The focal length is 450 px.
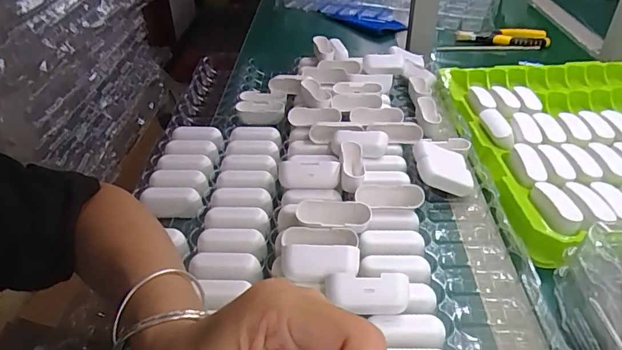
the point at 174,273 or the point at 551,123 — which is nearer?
the point at 174,273

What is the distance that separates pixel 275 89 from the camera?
25.85 inches

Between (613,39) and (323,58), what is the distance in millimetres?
524

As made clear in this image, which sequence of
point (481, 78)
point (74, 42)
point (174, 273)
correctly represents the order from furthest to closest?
point (74, 42) > point (481, 78) > point (174, 273)

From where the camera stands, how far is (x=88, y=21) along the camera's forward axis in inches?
36.67

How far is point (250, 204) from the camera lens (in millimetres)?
460

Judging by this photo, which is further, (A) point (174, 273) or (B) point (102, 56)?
(B) point (102, 56)

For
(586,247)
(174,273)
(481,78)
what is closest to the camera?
(174,273)

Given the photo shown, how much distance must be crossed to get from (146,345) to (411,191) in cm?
28.9

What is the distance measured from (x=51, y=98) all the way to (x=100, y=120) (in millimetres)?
189

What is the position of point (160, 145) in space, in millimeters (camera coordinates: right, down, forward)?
(-185, -36, 556)

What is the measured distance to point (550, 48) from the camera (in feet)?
2.77

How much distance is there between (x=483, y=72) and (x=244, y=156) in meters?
0.43

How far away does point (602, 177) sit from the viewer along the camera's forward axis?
0.48 meters

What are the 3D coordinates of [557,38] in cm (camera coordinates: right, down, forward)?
(47.7, -26.6, 88.0)

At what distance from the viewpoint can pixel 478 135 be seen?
56.1 cm

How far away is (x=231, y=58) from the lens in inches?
30.25

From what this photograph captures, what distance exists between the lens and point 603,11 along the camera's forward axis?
110.8cm

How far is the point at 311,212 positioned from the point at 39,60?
0.67 metres

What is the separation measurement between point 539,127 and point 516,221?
17.0 centimetres

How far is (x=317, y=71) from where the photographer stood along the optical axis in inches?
26.50

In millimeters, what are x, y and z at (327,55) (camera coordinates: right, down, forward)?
(25, -187, 707)

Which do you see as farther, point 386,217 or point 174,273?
point 386,217
